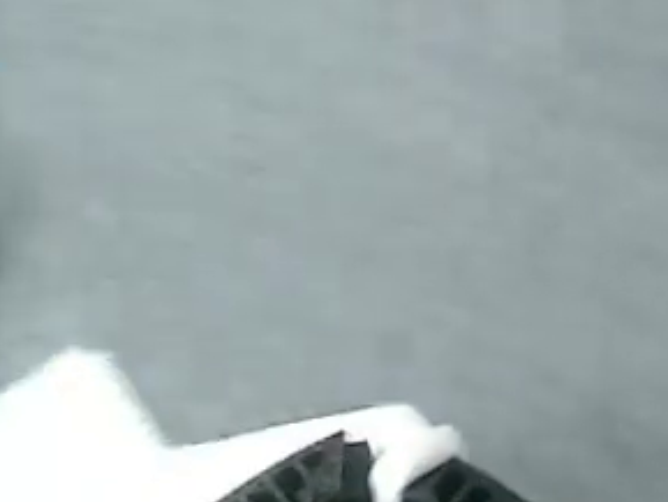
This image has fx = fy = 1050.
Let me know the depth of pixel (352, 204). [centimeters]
31.0 cm from the camera.
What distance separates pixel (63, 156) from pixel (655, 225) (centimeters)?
About 17.8 cm, straight-line.
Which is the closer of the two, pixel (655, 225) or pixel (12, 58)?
The closer one is pixel (655, 225).
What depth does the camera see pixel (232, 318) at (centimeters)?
Maybe 30.3 cm.
